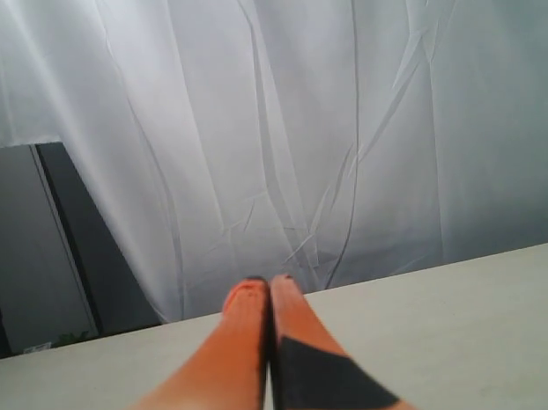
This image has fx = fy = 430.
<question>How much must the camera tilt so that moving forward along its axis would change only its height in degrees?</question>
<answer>72 deg.</answer>
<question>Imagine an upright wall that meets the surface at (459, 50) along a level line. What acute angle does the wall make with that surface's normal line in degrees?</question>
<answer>89 deg.</answer>
